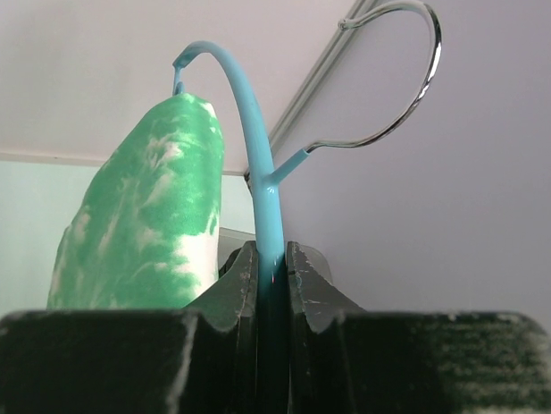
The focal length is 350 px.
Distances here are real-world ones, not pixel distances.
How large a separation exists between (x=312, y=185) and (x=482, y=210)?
15.14 inches

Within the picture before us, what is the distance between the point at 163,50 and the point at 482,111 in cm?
54.0

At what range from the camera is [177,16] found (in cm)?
58.2

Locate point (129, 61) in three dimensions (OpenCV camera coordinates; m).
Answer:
(-0.256, -0.256, 0.613)

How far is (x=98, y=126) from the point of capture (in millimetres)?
696

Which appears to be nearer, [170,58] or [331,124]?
[170,58]

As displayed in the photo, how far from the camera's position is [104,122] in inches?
27.32

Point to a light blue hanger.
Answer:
(258,162)

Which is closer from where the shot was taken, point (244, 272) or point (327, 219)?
point (244, 272)

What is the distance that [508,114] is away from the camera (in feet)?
1.633

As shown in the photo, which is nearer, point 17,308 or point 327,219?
point 17,308

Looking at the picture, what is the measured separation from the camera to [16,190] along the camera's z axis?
63.1cm

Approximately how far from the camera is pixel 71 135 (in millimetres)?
691

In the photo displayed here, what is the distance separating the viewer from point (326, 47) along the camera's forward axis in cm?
75.0

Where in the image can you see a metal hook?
[436, 49]

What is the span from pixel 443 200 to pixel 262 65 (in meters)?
0.445

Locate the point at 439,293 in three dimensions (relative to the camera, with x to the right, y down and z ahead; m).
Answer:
(0.273, 0.144, 0.573)

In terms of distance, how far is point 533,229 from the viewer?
0.469m

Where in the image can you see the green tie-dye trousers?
(142, 224)

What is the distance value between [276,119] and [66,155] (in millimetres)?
475
